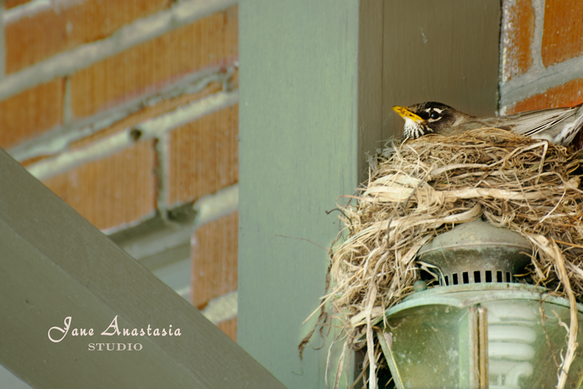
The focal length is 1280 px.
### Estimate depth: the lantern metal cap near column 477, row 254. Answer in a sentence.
Seen from the camera, the lantern metal cap near column 477, row 254 lies at a depth of 40.8 inches.

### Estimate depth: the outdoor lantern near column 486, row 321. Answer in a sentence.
Seen from the camera, the outdoor lantern near column 486, row 321 lies at a depth of 38.5 inches.

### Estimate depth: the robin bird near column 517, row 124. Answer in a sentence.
Seen from the camera, the robin bird near column 517, row 124 lies at a depth of 48.5 inches.

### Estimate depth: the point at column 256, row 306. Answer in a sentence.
Seen from the camera, the point at column 256, row 306 lies at a depth of 46.7 inches.

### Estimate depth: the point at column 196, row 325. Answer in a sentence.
Seen from the camera, the point at column 196, row 325 lies at a depth of 34.6 inches.

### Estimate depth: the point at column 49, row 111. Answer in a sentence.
Seen from the camera, the point at column 49, row 111 lies at a depth of 61.9 inches.

